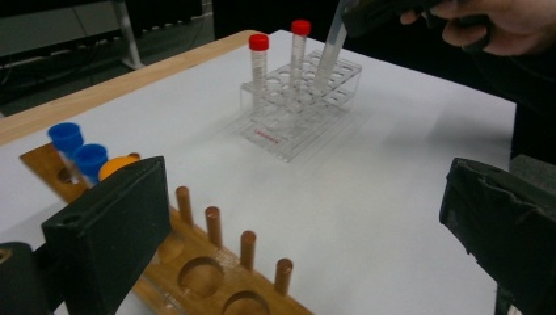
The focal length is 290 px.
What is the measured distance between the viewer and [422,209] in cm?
30.1

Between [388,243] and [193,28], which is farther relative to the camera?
[193,28]

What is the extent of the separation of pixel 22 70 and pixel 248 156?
2058 millimetres

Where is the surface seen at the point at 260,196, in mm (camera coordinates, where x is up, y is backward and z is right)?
(-40, -299, -19)

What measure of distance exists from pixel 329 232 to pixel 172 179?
17.5 centimetres

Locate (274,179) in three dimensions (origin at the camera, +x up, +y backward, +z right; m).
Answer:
(-0.024, -0.319, -0.004)

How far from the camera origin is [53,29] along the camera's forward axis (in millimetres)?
1403

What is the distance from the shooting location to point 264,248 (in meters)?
0.26

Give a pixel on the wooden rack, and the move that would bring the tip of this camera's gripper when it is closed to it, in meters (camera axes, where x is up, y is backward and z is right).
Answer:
(203,276), offset (-0.057, -0.041, -0.050)

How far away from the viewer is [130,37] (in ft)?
5.37

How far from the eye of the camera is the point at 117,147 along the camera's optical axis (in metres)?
0.34

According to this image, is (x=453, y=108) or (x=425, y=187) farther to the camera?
(x=453, y=108)

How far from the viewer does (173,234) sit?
0.17 m

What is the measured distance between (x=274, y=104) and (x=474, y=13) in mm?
195

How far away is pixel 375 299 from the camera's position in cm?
22.8

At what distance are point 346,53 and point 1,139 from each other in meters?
0.59

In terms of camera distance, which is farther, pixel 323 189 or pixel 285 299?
pixel 323 189

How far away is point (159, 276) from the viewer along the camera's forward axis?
5.64 inches
